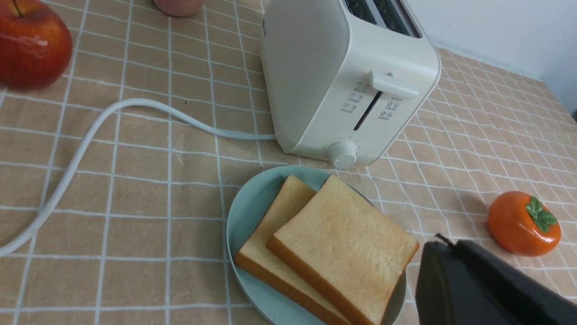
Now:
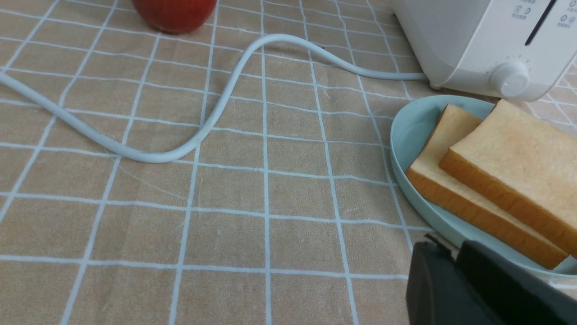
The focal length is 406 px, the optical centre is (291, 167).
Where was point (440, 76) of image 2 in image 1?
[287, 146]
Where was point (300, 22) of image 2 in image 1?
[165, 70]
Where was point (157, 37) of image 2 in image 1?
[2, 95]
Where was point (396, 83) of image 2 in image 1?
[251, 144]
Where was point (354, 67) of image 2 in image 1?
[212, 129]
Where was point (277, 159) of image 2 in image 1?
[117, 243]
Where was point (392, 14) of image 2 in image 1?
[260, 61]
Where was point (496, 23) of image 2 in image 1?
[329, 113]
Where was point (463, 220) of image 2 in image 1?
[281, 292]
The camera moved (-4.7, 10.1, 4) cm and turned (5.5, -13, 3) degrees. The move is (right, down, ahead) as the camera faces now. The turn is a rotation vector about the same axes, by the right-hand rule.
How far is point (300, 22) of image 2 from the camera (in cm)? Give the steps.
Match in image 1: (165, 70)
Lens distortion: small
With the camera's turn undone = (165, 70) rotated by (-5.5, 13, -3) degrees = (259, 118)
Shift in y = 118 - 22 = 96 px
Pixels from centre = 118 - 167 = -49 px
Depth = (focal length × move down - pixels from centre × move ahead) / shift = (406 × 10.1 - (-49) × 4) / 96 = (4100.6 - (-196)) / 96 = 4296.6 / 96 = 44.8 cm
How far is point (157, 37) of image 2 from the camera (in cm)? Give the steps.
Match in image 1: (2, 95)
Lens distortion: small
With the camera's turn undone = (2, 95) rotated by (-5.5, 13, -3) degrees = (123, 152)
Shift in y = 152 - 37 = 115 px
Pixels from centre = 152 - 167 = -15 px
Depth = (focal length × move down - pixels from centre × move ahead) / shift = (406 × 10.1 - (-15) × 4) / 115 = (4100.6 - (-60)) / 115 = 4160.6 / 115 = 36.2 cm
